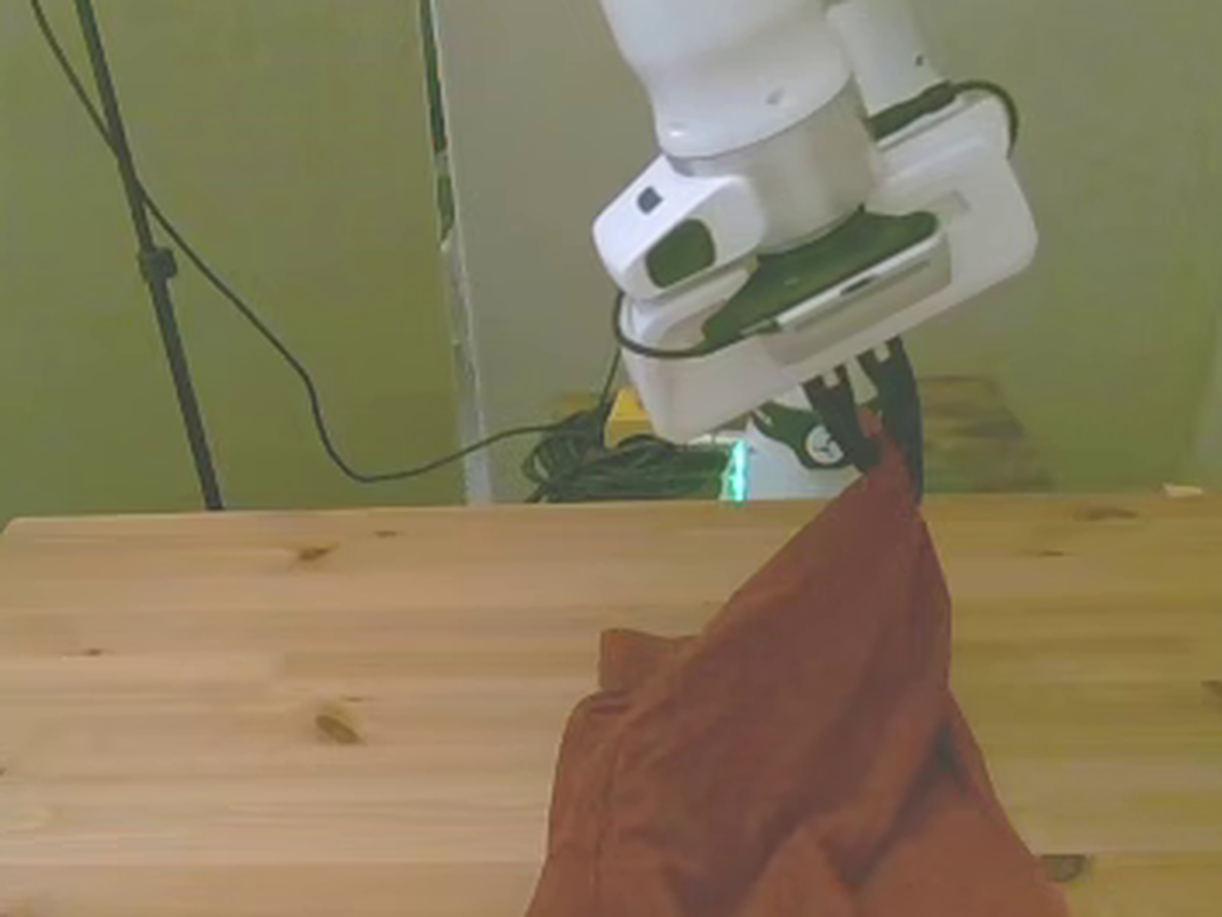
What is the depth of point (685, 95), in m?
0.557
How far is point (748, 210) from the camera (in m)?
0.575
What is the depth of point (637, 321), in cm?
60.8
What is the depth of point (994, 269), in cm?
63.9
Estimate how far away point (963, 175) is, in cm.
61.1
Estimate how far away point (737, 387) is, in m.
0.643
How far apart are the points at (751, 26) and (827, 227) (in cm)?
9.9
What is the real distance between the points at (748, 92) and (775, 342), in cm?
12.2
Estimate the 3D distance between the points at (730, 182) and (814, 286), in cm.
7.6
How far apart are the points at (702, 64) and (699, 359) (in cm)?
13.5
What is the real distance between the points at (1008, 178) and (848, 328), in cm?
9.5
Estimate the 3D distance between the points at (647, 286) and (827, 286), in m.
0.089
